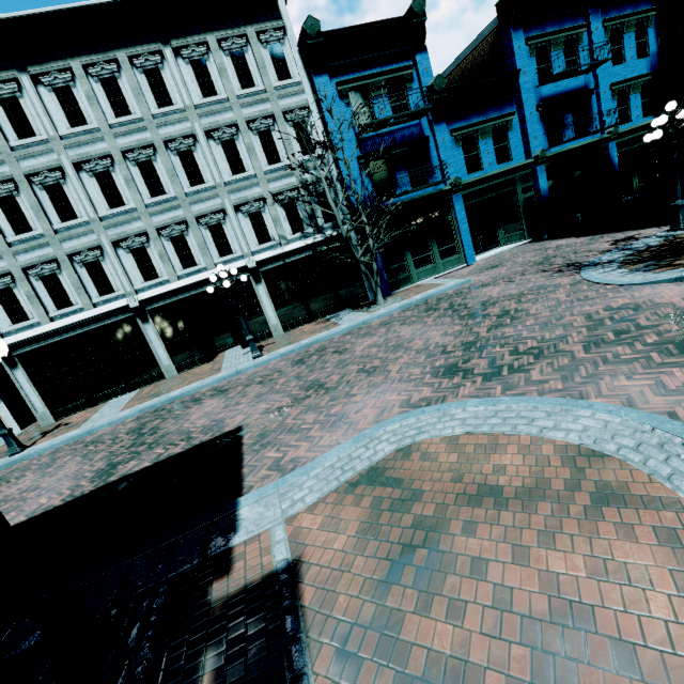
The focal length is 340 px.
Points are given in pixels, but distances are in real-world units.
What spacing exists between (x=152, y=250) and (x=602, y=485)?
629 inches

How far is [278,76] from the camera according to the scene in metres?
14.5

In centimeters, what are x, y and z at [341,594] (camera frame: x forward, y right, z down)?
(306, 0, 226)

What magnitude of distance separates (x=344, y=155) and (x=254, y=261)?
5793mm

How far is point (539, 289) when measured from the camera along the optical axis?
33.5ft

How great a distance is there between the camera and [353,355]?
10.0 m

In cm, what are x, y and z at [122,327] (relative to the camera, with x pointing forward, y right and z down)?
(1437, -923, -61)

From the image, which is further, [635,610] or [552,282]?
[552,282]

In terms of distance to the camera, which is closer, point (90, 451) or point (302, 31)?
point (90, 451)

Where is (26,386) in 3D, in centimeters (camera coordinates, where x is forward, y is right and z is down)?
(1366, -1262, 177)

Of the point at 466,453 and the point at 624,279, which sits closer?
the point at 466,453

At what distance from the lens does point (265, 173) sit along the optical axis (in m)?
15.0

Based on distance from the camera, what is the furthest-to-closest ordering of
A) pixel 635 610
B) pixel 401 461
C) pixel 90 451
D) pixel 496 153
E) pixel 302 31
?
pixel 496 153 > pixel 302 31 > pixel 90 451 > pixel 401 461 > pixel 635 610

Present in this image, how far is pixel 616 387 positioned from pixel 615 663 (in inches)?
144

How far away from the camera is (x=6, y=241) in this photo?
1280 centimetres

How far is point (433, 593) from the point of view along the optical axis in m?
2.81

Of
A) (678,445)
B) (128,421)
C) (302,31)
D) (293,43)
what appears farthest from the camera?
(293,43)

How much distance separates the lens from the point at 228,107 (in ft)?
46.0

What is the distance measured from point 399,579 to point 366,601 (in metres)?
0.33

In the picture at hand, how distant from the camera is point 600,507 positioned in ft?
10.2

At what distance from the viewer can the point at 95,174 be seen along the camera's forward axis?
13.3 meters

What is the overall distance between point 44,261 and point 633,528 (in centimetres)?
1788

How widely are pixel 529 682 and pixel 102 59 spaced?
63.1ft
